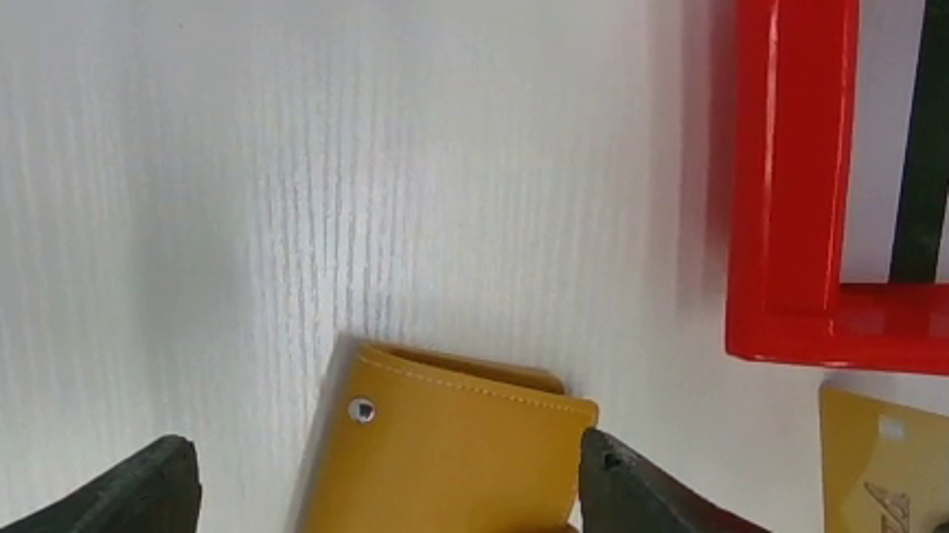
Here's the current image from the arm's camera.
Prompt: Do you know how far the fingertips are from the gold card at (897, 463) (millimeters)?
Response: 232

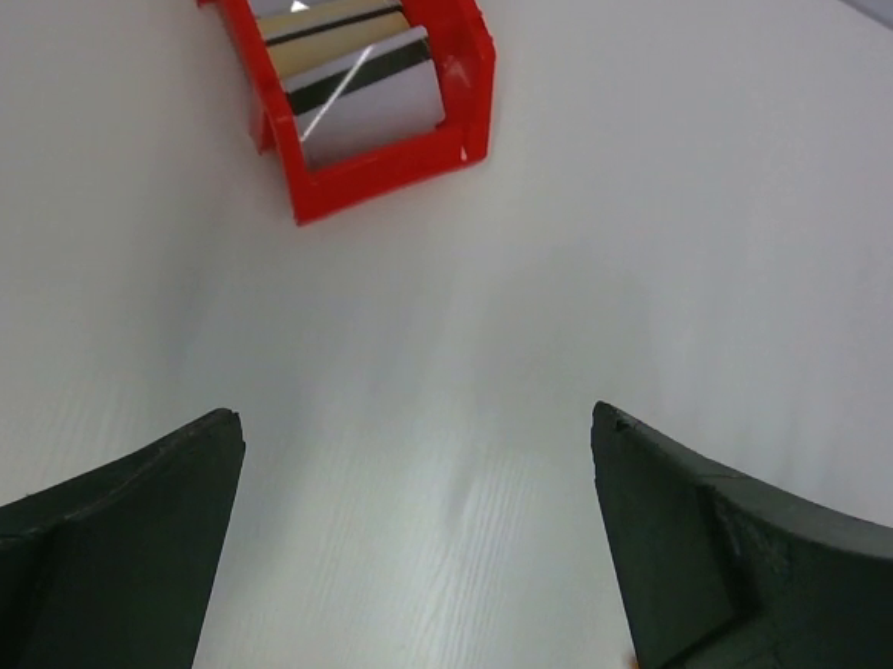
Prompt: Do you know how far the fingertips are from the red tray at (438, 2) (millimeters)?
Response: 260

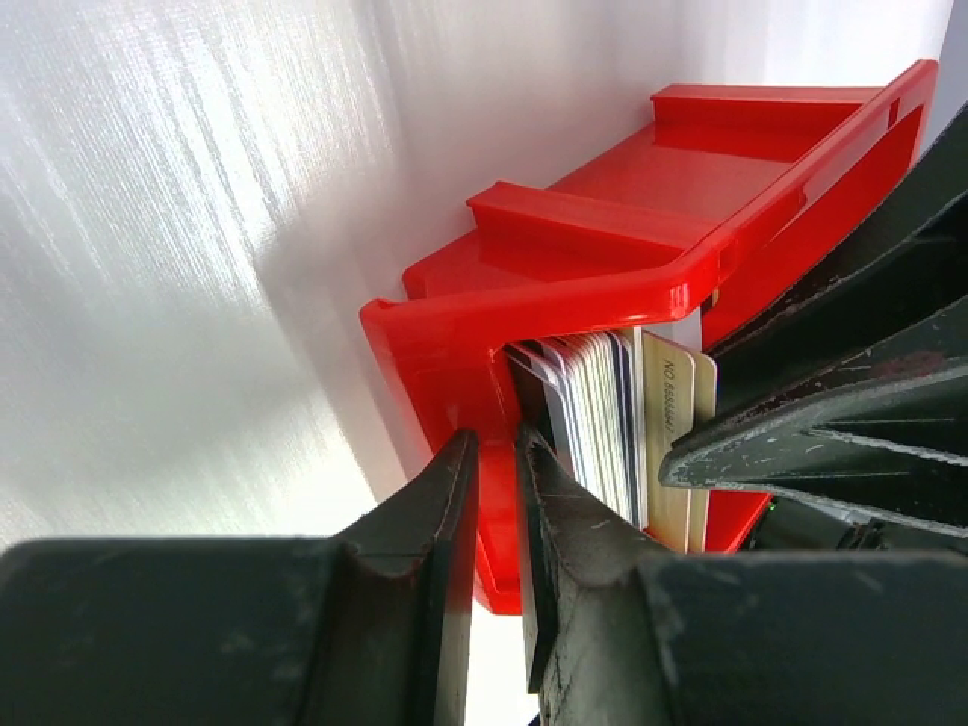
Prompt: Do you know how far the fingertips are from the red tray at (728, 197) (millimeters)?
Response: 82

